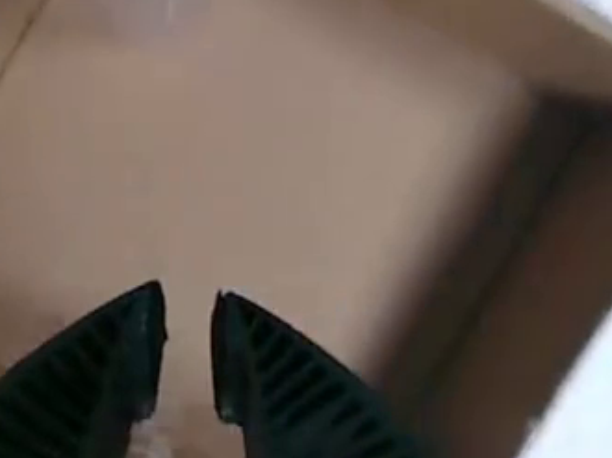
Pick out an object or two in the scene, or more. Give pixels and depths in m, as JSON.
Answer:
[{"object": "brown cardboard box", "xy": [586, 210], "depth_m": 0.233}]

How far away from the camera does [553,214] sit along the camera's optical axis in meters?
0.25

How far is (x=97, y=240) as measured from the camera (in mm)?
231

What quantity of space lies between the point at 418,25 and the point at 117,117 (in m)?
0.09

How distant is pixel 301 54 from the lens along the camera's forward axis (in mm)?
237

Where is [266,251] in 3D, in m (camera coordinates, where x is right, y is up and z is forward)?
(-0.011, -0.006, 0.238)

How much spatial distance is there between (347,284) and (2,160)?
0.10m

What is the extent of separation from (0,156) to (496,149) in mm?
141

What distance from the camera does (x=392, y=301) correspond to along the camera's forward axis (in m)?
0.24

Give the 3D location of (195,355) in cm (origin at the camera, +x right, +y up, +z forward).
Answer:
(-3.1, -3.6, 23.6)

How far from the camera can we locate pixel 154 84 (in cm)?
23.1

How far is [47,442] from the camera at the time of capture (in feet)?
0.32

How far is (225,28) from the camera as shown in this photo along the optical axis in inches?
9.20

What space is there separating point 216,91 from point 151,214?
0.04m

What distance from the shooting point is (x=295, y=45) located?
0.24 meters
